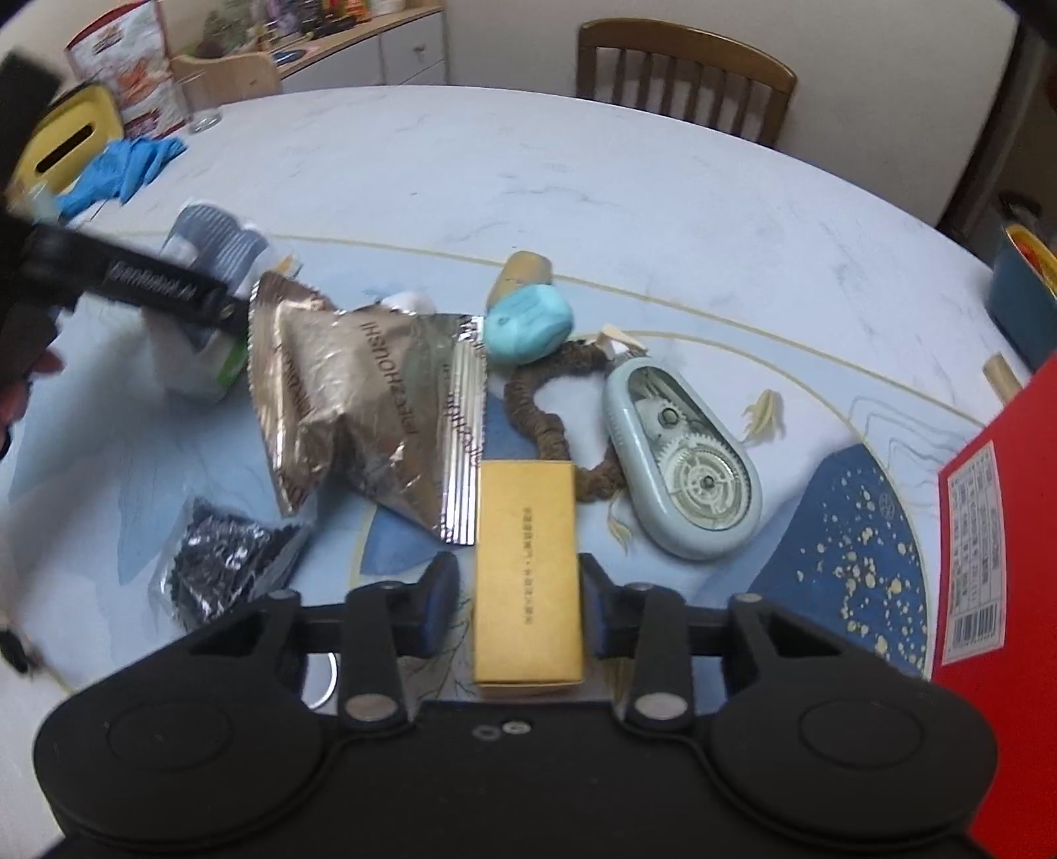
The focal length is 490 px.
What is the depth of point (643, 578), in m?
0.172
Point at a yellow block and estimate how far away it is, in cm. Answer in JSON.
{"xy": [526, 606], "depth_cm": 12.1}
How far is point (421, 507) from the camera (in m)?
0.168
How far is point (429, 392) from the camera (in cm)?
18.0
